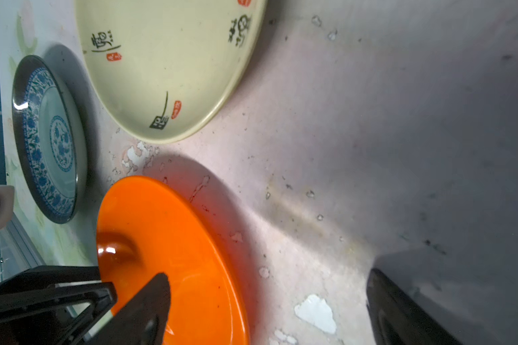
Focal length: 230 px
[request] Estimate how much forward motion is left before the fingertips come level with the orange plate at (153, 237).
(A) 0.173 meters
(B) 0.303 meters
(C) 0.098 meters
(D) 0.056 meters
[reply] (D)
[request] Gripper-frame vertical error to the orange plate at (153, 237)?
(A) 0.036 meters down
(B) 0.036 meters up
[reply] (A)
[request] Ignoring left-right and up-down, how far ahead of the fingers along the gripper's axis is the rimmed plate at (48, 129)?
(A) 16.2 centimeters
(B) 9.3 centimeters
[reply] (A)
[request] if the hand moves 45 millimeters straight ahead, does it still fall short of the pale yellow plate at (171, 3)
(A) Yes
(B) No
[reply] (A)
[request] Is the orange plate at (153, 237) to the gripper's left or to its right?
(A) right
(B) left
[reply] (B)
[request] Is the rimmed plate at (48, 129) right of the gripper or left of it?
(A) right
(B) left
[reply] (B)
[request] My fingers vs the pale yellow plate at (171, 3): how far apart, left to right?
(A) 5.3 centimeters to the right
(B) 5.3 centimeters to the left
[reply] (B)
